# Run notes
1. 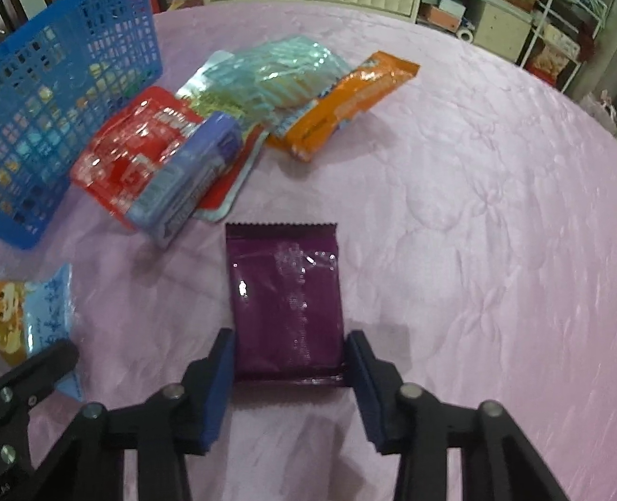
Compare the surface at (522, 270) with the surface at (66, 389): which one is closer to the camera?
surface at (66, 389)
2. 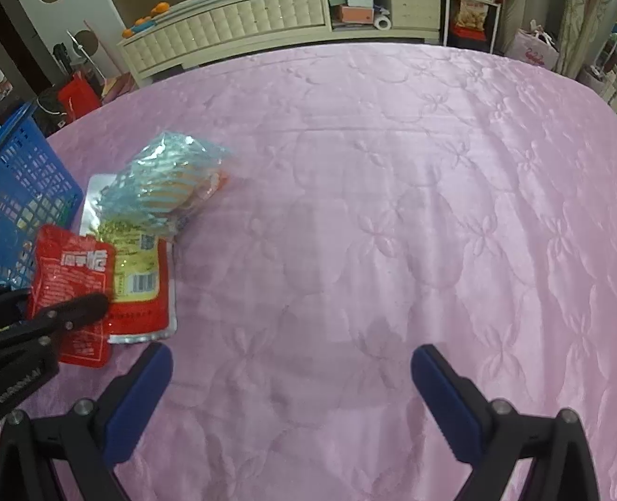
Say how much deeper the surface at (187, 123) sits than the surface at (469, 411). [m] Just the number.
0.20
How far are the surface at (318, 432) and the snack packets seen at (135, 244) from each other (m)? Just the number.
0.16
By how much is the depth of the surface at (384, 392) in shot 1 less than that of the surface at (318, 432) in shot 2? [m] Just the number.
0.04
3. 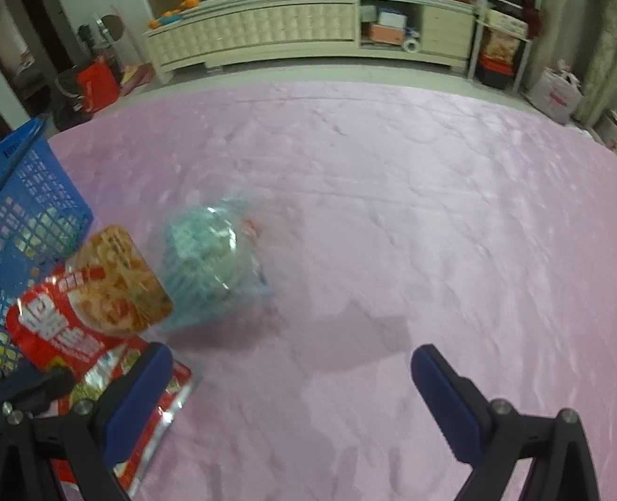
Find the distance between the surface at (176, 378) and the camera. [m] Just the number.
0.16
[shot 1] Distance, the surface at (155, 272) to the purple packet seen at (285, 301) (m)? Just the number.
0.07
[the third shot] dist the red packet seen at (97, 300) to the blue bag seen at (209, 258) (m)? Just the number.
0.07
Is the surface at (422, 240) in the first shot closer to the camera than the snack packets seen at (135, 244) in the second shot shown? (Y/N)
Y
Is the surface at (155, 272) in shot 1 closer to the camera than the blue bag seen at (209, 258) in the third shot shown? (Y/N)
Y
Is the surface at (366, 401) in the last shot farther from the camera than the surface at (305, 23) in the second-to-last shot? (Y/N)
N
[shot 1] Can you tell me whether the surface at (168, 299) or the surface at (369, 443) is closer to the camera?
surface at (369, 443)
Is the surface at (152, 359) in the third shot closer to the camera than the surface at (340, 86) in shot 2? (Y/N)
Y
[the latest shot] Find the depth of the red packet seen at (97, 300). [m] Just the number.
0.12
